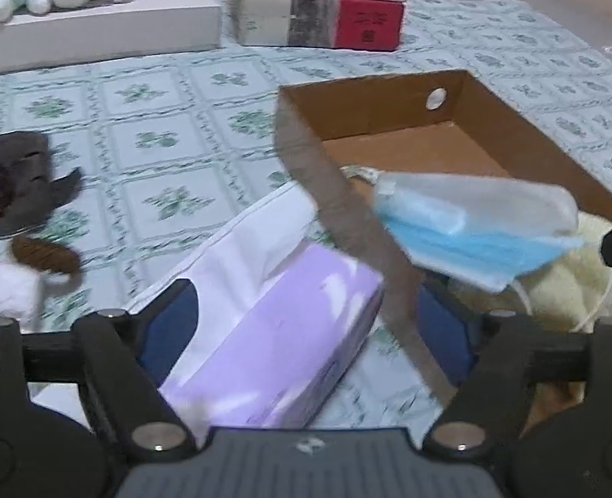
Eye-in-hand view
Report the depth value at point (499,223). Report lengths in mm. 330mm
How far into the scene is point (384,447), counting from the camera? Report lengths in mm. 64mm
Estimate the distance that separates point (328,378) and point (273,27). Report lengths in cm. 48.5cm
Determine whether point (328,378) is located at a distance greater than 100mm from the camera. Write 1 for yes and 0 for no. 1
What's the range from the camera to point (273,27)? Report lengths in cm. 59.7cm
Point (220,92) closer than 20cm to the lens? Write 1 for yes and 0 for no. 0
